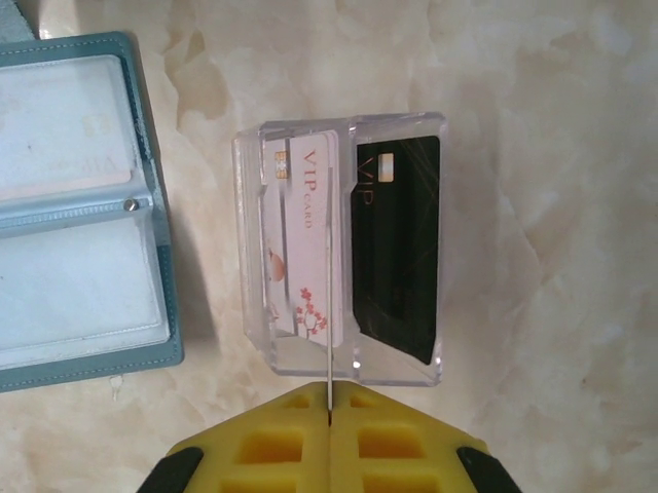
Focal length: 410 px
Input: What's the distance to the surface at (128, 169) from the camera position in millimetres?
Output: Around 188 millimetres.
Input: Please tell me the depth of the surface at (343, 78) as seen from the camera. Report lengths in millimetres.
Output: Around 195 millimetres.
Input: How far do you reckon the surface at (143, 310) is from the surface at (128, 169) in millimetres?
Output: Around 66 millimetres.
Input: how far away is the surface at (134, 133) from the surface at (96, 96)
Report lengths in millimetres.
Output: Around 22 millimetres.
